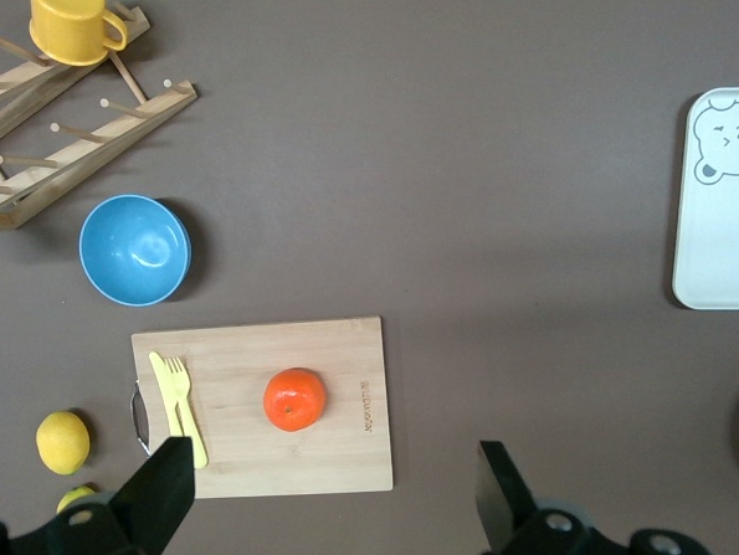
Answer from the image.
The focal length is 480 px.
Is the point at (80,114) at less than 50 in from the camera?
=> Yes.
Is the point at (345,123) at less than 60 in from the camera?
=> Yes.
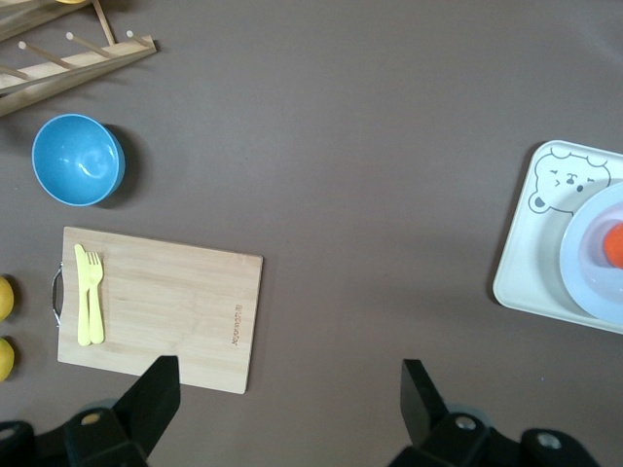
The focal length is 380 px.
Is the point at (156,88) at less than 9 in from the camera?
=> No.
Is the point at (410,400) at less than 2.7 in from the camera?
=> No.
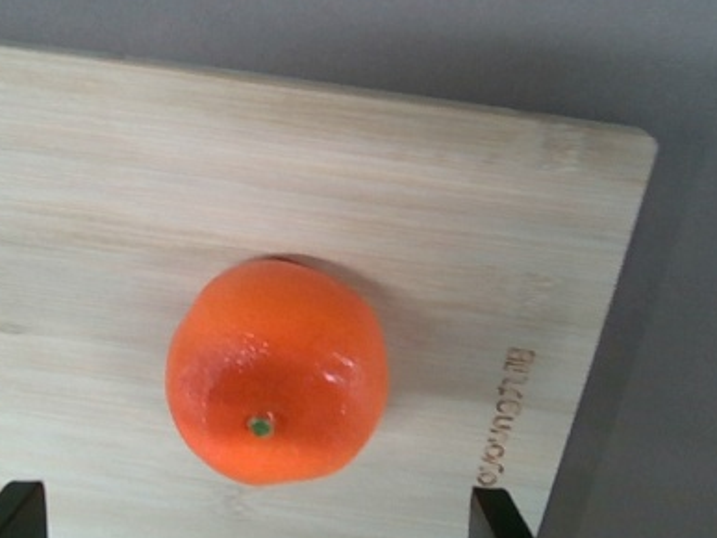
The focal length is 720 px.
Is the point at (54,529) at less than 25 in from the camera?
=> Yes.
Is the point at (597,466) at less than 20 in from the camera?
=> Yes.
